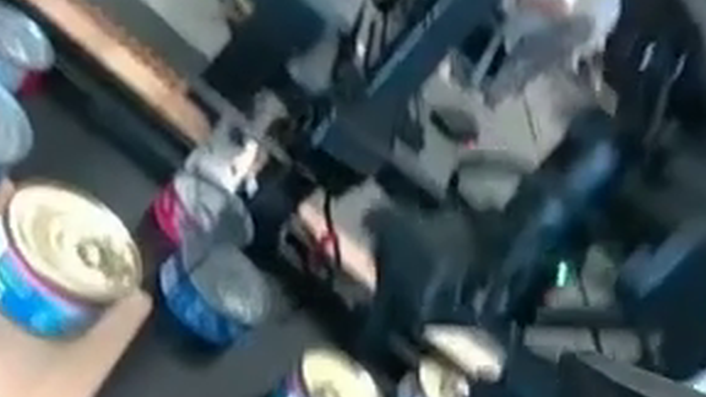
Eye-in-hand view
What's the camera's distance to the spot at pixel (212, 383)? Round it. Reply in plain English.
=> About 56cm.
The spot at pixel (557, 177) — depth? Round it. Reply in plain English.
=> 47cm.
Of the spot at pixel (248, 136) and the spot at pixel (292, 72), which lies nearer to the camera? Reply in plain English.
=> The spot at pixel (248, 136).
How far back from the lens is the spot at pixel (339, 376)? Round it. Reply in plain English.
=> That's 61cm.
